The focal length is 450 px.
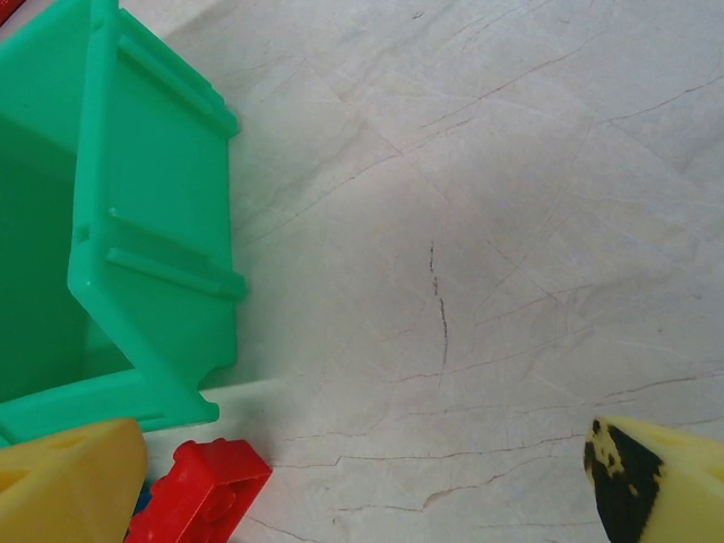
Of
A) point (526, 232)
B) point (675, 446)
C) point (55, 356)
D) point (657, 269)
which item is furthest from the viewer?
point (55, 356)

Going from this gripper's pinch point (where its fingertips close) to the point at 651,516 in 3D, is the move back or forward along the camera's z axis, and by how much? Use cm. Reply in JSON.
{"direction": "back", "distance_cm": 1.9}

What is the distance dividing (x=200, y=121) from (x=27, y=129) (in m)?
0.107

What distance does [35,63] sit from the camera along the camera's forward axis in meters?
0.204

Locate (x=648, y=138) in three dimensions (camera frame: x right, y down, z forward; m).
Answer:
(0.095, -0.044, 0.143)

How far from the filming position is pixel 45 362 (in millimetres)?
215

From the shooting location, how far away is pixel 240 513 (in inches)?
6.72

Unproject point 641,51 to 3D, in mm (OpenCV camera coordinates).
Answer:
(98, -76, 151)

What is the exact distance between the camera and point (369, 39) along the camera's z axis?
0.209 m

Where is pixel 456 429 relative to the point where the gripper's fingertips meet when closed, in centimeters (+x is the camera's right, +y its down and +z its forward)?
(3.1, 1.6, 5.3)

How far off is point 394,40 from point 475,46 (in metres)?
0.040

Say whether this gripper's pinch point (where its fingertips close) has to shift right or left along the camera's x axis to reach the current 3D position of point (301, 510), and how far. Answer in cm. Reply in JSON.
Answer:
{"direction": "left", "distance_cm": 2.2}

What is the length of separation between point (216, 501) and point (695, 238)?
17.6cm

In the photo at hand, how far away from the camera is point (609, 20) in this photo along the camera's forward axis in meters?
0.159

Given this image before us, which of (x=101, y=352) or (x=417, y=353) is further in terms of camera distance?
(x=101, y=352)

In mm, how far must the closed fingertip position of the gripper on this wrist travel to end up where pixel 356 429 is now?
72

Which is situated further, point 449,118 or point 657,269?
point 449,118

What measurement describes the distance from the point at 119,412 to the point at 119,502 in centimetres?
9.4

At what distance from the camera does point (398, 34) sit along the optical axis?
20.1 centimetres

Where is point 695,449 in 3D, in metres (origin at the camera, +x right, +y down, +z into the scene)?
(0.056, 0.029, 0.073)

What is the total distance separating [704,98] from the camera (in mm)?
138

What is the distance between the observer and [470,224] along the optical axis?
162mm

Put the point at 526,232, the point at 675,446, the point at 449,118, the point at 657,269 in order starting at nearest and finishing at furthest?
the point at 675,446 < the point at 657,269 < the point at 526,232 < the point at 449,118

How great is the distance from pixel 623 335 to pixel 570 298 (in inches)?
0.72

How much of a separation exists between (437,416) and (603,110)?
0.119m

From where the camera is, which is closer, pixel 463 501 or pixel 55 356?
pixel 463 501

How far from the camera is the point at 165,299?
15.5cm
